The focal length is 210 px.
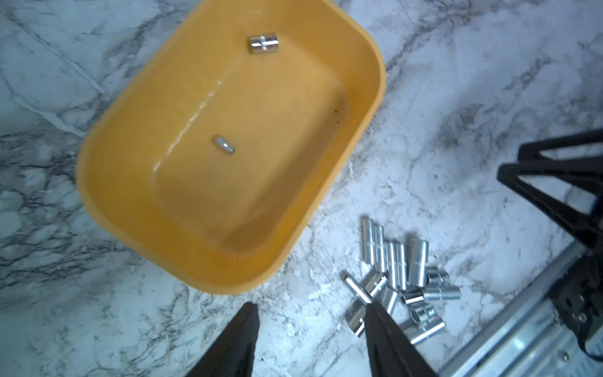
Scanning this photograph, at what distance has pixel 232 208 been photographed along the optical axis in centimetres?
21.4

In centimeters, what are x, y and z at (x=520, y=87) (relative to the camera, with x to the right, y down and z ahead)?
(28.9, -13.2, 28.4)

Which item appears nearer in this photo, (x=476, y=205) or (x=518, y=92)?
(x=476, y=205)

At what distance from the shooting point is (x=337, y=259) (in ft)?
0.754

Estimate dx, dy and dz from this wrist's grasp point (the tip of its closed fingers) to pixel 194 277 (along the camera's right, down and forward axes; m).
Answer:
(-0.080, 0.007, 0.055)

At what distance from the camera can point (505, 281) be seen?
0.258m

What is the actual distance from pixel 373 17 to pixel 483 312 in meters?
0.358

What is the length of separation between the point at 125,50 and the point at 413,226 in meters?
0.353

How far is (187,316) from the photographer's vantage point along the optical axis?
203mm

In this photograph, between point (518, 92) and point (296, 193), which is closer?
point (296, 193)

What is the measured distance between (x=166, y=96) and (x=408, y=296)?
30.2 centimetres

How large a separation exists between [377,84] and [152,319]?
0.293m

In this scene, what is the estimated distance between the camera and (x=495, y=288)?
0.256 meters

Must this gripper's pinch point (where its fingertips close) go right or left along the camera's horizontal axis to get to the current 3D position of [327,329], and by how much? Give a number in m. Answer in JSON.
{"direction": "right", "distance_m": 0.021}

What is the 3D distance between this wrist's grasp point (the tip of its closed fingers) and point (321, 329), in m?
0.153

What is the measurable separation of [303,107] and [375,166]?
0.338ft

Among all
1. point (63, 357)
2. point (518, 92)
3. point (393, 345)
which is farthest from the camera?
point (518, 92)

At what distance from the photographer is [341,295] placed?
0.748ft

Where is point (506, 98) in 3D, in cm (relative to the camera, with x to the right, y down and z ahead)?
(26.5, -11.6, 27.9)

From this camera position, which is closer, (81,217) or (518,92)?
(81,217)

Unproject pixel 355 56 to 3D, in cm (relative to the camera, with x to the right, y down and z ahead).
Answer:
(4.7, -12.0, 20.0)

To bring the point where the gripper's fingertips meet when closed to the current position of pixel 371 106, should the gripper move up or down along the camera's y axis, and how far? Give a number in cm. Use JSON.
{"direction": "up", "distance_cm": 11.9}

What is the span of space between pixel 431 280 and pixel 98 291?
333 mm

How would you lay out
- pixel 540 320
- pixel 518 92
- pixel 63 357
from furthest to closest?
pixel 518 92 → pixel 540 320 → pixel 63 357

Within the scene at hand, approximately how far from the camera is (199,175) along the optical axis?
210mm

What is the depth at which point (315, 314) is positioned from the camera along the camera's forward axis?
0.222 metres

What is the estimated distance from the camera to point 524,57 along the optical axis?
0.289 meters
